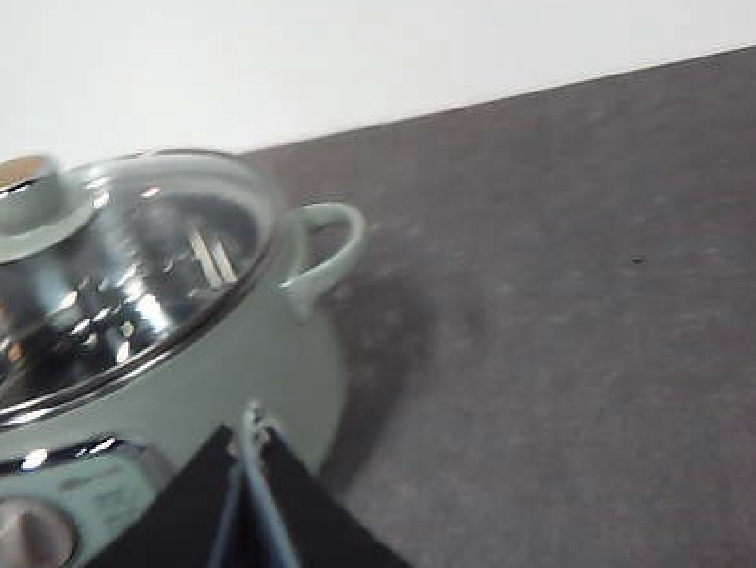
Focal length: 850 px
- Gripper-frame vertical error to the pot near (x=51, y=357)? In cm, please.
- 16.6 cm down.
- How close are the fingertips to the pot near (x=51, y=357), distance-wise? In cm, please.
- 42.6 cm.
